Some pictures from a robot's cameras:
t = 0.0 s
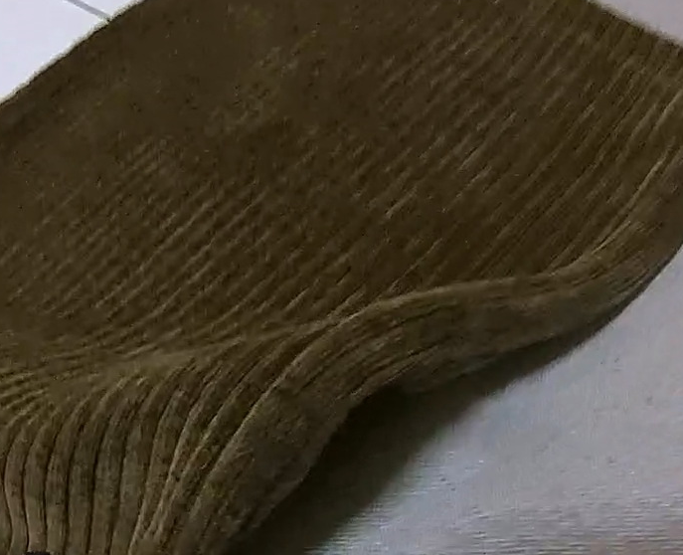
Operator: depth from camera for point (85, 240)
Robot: 19.4 cm
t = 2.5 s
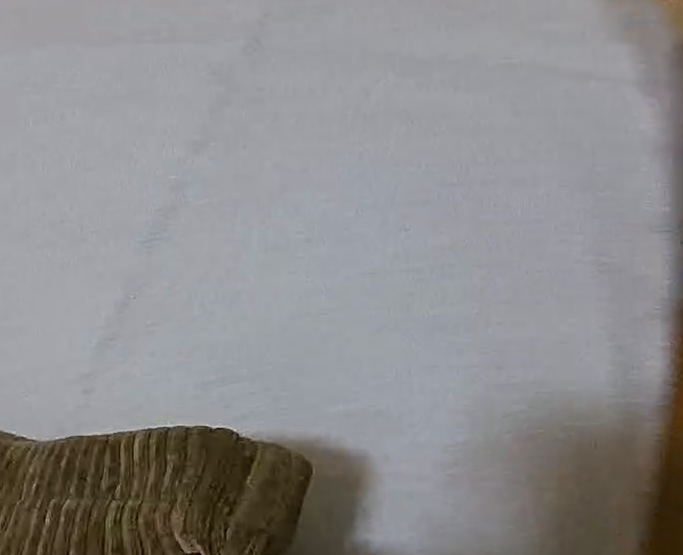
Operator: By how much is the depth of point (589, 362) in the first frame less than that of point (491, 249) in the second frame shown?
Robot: 6.0 cm
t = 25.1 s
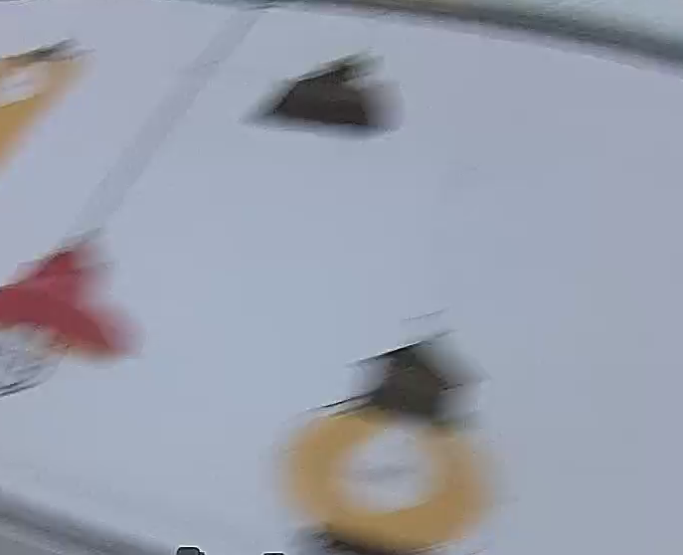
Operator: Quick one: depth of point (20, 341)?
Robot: 27.1 cm
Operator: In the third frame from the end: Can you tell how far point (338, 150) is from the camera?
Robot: 22.3 cm
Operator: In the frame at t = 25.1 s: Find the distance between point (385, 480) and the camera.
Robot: 23.3 cm
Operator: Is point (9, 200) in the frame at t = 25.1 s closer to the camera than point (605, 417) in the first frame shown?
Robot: no
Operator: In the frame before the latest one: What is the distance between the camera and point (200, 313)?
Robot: 24.6 cm
